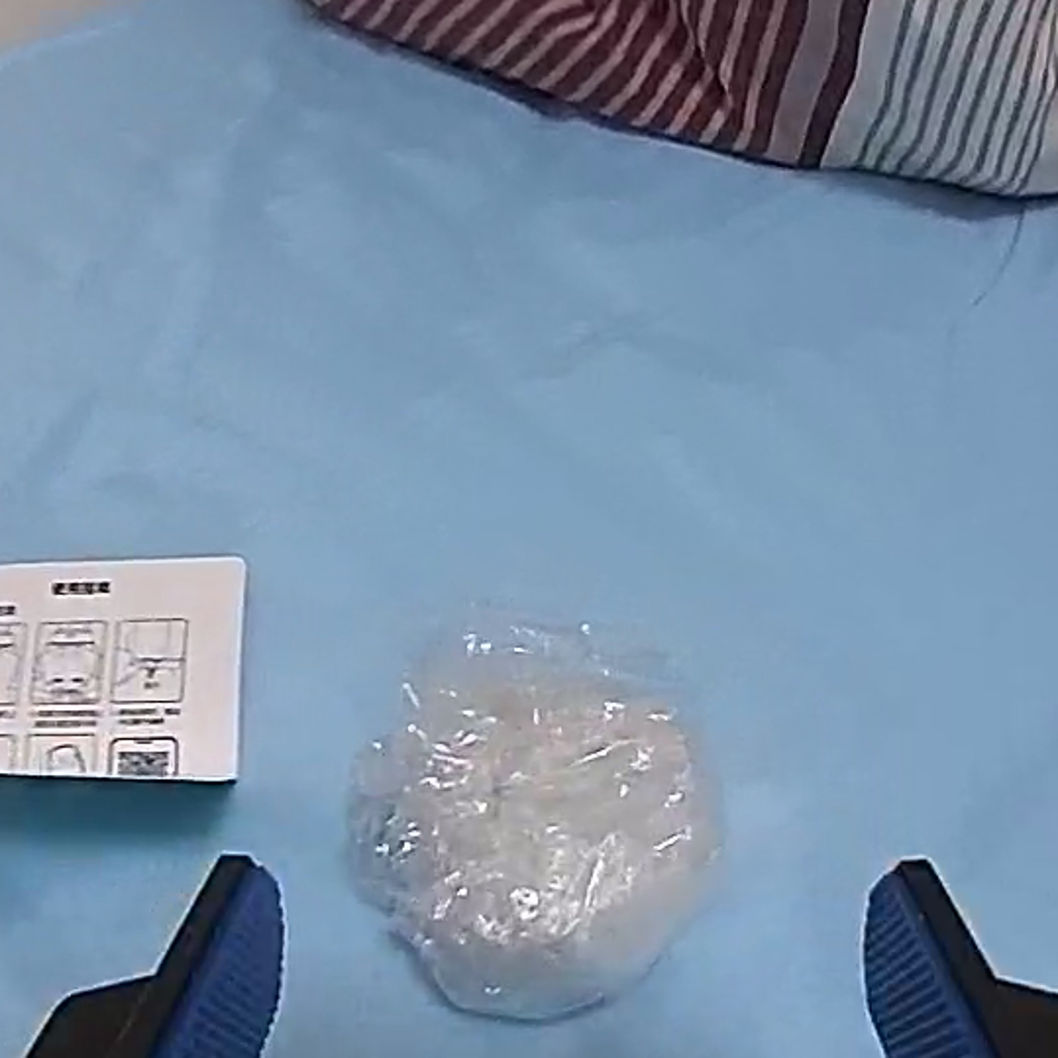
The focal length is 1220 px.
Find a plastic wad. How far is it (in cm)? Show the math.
Pixel: (536, 841)
Opposite edges: (422, 658), (641, 976)
Apparent size = √((641 - 422)² + (976 - 658)²) = 386 px
True size ≈ 7.4 cm
Depth = focal length × true size / apparent size = 1220 × 7.4 / 386 = 23.4 cm
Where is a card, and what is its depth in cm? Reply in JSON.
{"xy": [83, 672], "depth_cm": 28.8}
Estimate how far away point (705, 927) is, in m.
0.250
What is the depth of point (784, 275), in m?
0.417
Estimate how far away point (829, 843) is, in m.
0.264
